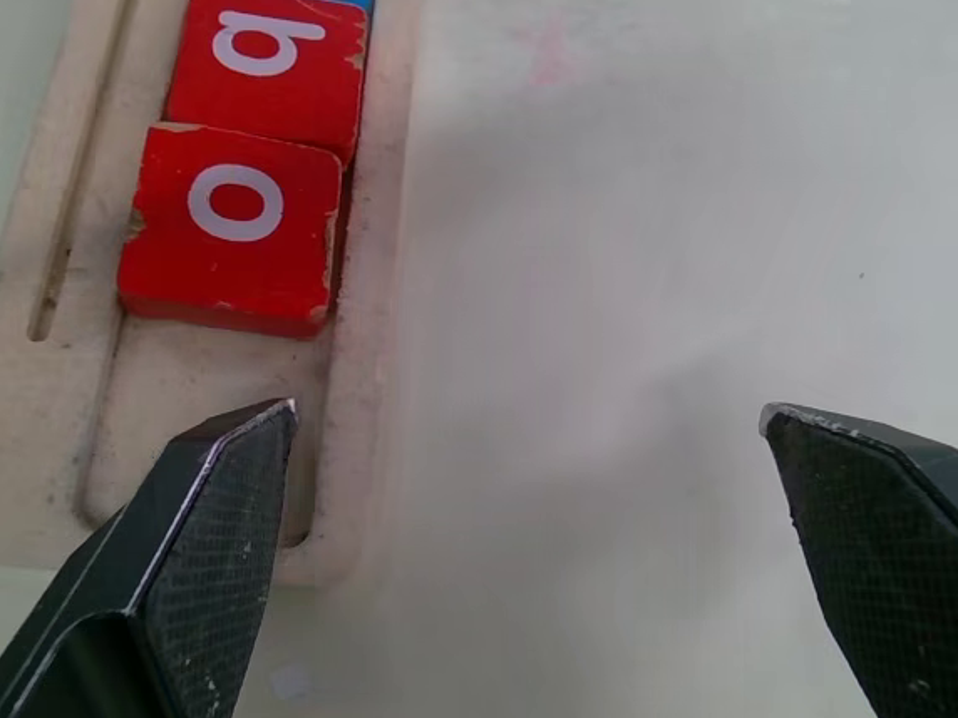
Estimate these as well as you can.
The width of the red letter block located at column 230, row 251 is 3.1 cm.
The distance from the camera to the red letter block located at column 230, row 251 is 10.3 cm.
